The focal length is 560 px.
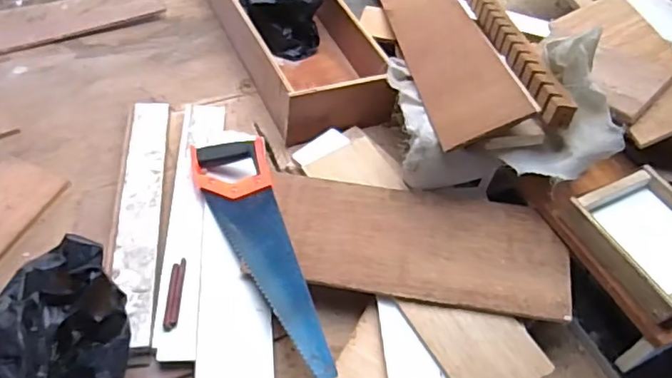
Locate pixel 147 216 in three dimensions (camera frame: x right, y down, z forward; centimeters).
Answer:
(-29.3, 4.3, 87.5)

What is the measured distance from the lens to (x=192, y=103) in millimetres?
1057

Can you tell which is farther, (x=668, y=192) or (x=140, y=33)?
(x=140, y=33)

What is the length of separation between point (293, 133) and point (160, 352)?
430 mm

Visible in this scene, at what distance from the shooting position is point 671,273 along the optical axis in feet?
2.66

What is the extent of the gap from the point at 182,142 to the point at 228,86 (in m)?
0.20

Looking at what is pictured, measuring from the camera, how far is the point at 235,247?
2.715ft

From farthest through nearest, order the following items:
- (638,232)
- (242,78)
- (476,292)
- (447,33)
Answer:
(242,78) > (447,33) > (638,232) > (476,292)

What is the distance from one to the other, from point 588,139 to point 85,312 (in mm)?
714

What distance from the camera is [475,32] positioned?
97.5 cm

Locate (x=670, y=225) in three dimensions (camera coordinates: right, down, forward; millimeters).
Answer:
(480, 52, 808)

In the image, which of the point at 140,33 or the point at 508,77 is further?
the point at 140,33

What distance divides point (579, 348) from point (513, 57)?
459 millimetres

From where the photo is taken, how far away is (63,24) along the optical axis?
1.20m

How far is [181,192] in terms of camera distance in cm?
90.5

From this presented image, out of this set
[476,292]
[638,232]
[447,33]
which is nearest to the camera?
[476,292]

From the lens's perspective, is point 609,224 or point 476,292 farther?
point 609,224

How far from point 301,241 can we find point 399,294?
0.16 m

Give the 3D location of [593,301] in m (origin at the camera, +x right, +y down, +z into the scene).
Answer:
(0.391, 0.171, 0.856)

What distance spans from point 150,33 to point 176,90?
7.69 inches

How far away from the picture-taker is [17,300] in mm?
665

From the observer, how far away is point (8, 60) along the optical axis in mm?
1127

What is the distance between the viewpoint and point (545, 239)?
81.9cm
